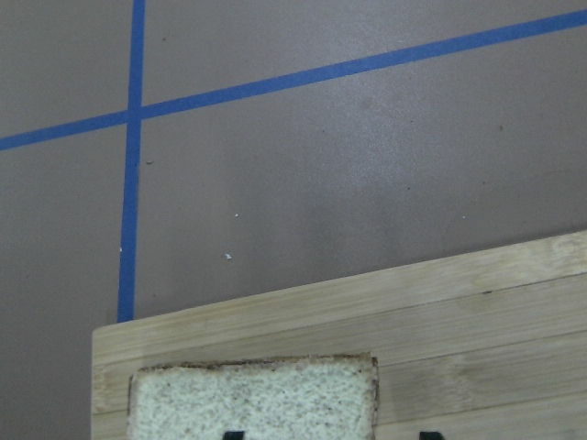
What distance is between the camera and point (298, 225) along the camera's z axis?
234 mm

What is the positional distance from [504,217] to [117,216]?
218mm

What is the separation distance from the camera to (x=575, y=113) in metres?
0.224

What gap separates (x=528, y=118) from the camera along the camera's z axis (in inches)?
8.99

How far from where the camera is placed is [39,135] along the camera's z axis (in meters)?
0.290

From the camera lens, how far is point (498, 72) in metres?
0.240

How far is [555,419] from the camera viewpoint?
170mm

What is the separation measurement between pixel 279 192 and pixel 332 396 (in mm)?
113

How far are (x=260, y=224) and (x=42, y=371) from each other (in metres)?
0.146

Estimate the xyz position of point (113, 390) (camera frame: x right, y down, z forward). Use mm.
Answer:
(-89, 85, 208)

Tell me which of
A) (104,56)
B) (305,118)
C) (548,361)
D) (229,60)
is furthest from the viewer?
(104,56)

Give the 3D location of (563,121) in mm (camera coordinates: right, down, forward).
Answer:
(144, -52, 224)

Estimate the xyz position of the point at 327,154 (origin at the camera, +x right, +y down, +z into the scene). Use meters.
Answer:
(0.020, -0.037, 0.244)

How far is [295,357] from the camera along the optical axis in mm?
193

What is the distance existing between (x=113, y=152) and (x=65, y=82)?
0.076 metres

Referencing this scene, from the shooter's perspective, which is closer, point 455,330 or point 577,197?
point 455,330

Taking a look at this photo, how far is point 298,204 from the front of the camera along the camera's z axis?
0.780ft

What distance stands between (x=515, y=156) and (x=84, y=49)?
297 millimetres

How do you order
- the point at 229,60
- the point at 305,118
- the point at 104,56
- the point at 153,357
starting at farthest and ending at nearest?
the point at 104,56
the point at 229,60
the point at 305,118
the point at 153,357

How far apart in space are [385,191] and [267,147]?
0.075 m

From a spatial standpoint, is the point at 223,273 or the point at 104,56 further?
the point at 104,56

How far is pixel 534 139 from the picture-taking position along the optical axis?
0.224m
